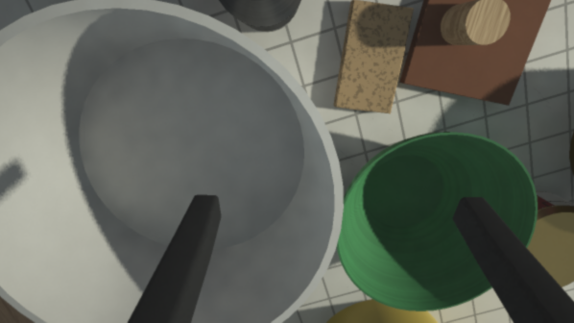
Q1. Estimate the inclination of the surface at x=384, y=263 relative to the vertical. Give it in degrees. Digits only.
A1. 31

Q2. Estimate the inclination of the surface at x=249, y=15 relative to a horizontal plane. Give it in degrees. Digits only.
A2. 63

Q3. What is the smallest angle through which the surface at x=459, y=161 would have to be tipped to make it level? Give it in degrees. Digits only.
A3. 55

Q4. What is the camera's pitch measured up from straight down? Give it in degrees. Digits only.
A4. 20

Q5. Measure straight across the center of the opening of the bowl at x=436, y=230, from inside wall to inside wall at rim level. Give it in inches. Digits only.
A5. 5

